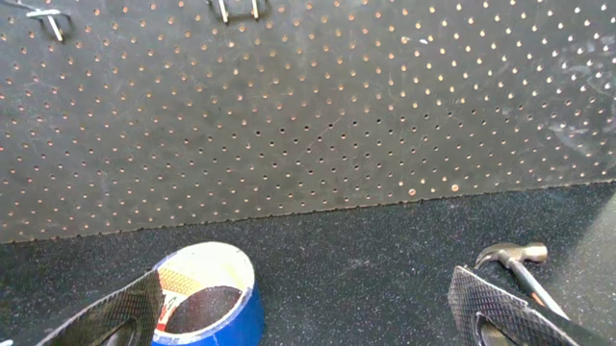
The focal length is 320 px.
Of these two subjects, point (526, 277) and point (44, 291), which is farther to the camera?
point (44, 291)

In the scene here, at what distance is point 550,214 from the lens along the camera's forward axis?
334 mm

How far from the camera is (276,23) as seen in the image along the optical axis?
292 mm

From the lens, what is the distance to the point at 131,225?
1.219 feet

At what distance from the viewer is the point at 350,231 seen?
1.120 feet

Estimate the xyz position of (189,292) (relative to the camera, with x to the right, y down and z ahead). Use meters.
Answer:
(-0.106, 0.106, 0.285)

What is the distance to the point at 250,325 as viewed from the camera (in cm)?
22.8

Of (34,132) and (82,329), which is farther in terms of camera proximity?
(34,132)

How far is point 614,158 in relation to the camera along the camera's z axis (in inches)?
14.37

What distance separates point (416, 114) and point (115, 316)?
0.32m

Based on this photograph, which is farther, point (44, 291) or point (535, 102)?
point (535, 102)

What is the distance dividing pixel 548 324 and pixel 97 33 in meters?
0.37

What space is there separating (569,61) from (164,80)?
16.00 inches

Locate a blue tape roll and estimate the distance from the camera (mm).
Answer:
(207, 303), 278 mm

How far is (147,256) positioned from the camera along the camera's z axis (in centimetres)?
33.6

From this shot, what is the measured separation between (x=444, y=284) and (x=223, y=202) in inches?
9.54

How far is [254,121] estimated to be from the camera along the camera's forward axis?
0.33 m

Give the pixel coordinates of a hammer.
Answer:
(520,264)

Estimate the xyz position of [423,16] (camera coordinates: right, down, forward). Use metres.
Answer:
(0.110, -0.150, 0.294)
